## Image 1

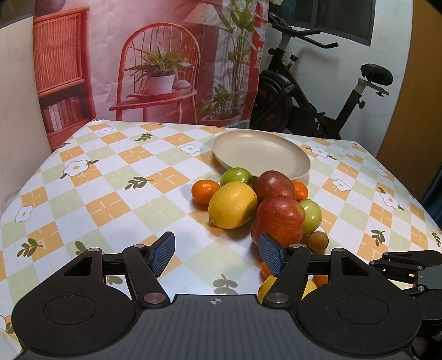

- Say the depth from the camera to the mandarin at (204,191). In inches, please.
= 10.9
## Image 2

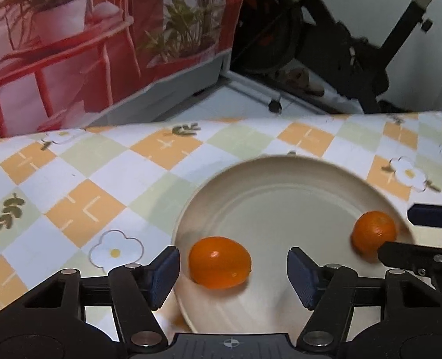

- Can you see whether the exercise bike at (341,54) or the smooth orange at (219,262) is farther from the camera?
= exercise bike
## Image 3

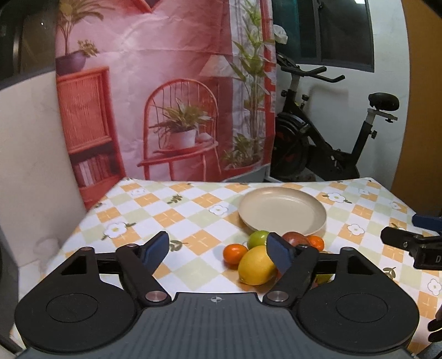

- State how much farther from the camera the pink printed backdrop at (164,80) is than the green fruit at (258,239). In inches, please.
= 18.0
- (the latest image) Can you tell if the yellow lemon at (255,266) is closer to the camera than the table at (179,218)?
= Yep
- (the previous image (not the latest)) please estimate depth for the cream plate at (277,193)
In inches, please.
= 9.8
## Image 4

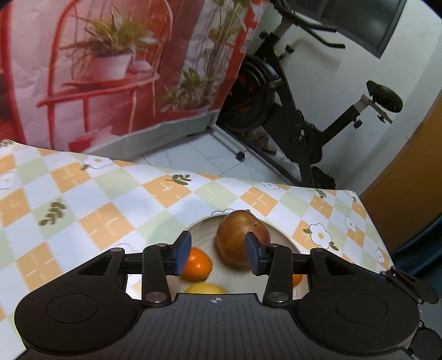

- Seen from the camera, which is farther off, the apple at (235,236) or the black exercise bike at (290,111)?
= black exercise bike
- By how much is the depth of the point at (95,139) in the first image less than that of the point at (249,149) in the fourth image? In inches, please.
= 34.2
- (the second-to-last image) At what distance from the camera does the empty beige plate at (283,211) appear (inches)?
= 17.7
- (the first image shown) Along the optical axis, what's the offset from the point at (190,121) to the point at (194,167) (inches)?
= -27.7
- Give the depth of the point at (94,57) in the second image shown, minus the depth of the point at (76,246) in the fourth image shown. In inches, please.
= 17.7
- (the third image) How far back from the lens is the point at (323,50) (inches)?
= 49.1
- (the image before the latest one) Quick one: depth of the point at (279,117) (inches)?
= 54.9
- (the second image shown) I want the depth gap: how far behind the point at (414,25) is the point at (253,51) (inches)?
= 18.0
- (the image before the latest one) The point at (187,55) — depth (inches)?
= 31.4
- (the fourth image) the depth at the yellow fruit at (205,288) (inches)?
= 6.8
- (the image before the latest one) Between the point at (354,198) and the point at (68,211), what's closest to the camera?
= point at (354,198)
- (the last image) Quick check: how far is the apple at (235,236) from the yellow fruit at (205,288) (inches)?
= 2.7
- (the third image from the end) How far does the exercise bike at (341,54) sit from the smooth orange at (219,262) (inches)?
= 40.5
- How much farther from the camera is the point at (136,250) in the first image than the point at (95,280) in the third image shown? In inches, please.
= 1.2
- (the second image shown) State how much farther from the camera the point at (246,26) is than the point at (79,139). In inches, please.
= 32.2
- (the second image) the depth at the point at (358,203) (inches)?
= 9.6
